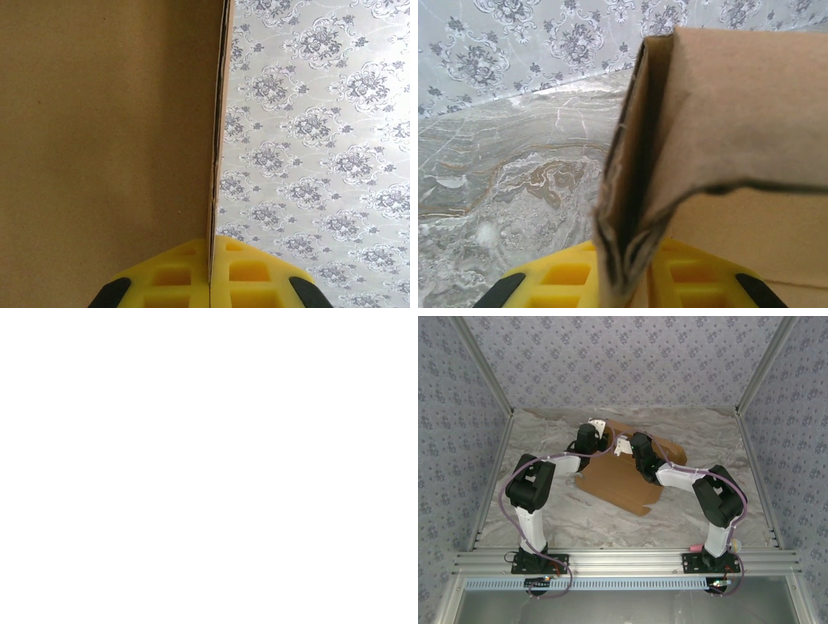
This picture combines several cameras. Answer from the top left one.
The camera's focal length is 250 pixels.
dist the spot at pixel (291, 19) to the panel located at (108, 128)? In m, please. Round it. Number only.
0.31
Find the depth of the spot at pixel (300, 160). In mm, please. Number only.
402
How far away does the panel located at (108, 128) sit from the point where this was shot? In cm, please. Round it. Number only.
12
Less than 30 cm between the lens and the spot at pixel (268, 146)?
No
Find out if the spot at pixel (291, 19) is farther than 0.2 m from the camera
Yes
